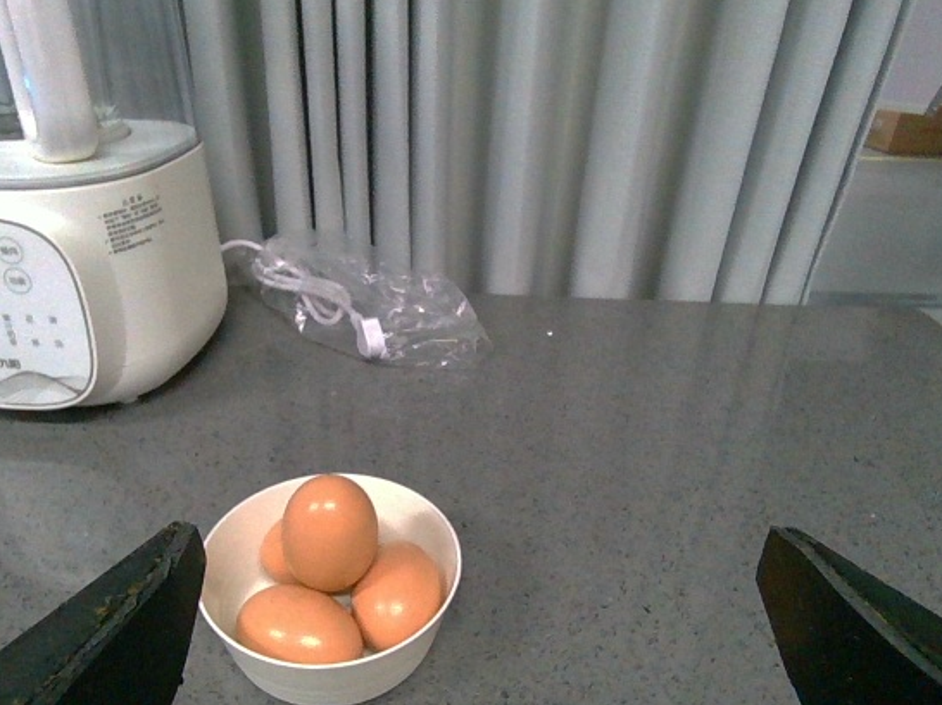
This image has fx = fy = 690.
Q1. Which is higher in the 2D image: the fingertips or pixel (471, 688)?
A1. The fingertips.

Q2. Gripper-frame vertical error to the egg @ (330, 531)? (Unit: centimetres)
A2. 13.2 centimetres down.

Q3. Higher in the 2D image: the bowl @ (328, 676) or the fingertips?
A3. The fingertips.

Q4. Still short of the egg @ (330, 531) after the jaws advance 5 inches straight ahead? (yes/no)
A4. Yes.

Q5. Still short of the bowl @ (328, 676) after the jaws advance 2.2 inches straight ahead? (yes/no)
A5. Yes.

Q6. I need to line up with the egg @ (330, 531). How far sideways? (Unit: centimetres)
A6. 4.4 centimetres left.

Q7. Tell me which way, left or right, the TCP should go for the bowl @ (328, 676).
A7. Left.

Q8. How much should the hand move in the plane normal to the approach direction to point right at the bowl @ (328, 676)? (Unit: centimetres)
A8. 4.2 centimetres left, 16.7 centimetres down.

